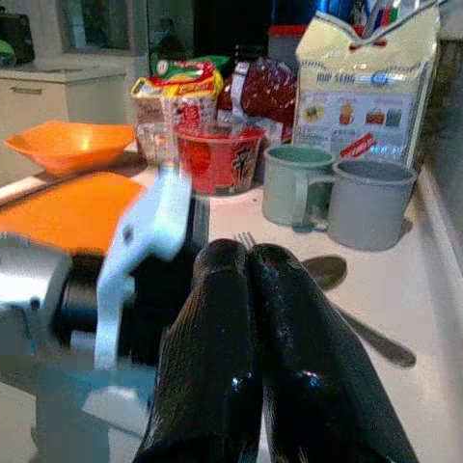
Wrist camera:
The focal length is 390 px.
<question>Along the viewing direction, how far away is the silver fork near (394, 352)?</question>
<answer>27.2 cm</answer>
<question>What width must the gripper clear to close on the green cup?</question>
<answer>7.7 cm</answer>
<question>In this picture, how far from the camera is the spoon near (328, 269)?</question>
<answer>35.7 cm</answer>
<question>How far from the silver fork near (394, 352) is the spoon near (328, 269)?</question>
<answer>10.1 cm</answer>
